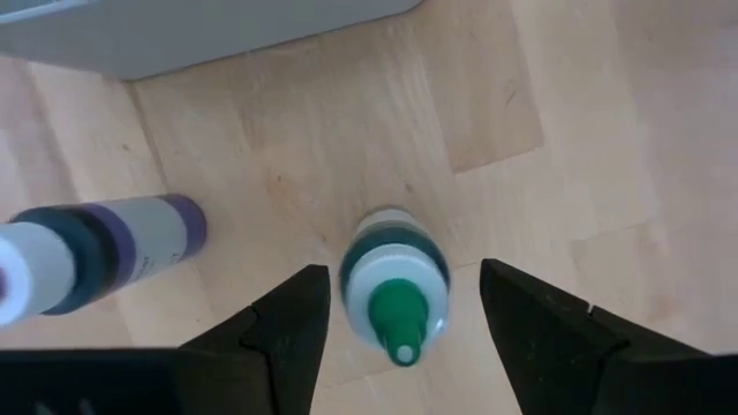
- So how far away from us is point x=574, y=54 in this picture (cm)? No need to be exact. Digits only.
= 18
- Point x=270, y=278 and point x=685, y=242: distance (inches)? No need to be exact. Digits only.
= 8
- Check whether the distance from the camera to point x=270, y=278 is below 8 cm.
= no
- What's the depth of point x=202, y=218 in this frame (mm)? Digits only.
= 187
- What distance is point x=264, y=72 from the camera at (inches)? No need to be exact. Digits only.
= 7
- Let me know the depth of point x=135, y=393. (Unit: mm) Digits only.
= 35
